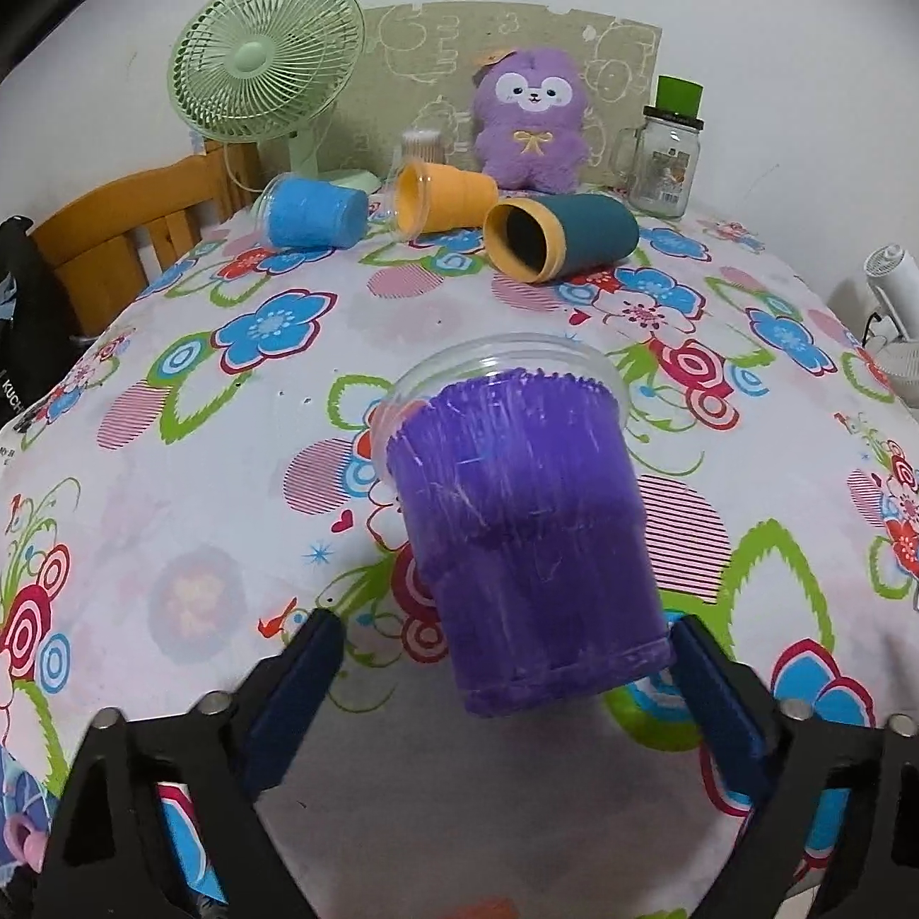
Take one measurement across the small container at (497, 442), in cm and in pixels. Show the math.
Real span ~ 5.3 cm
Opposite edges: (411, 545), (639, 493)
Apparent span = sqrt((639 - 411)**2 + (545 - 493)**2) = 234 px
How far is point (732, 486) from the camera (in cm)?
17.4
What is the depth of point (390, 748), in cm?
10.8
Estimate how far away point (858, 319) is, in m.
0.62
